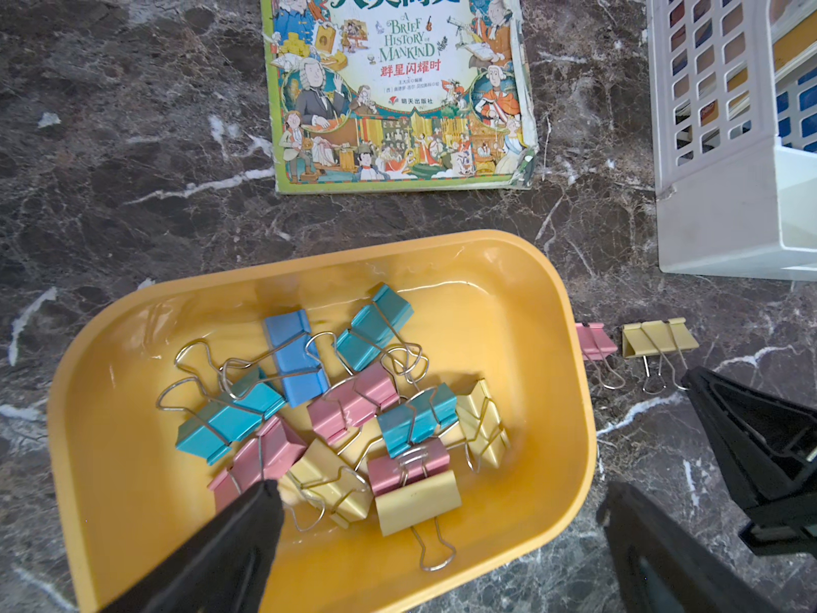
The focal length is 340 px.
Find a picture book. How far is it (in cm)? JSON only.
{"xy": [400, 92], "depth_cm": 24.3}
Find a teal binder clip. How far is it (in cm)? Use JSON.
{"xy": [379, 320], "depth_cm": 21.7}
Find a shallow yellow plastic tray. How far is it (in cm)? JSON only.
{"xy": [491, 326], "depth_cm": 25.2}
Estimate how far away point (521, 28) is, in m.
0.256
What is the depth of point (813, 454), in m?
0.201
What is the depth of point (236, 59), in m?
0.222
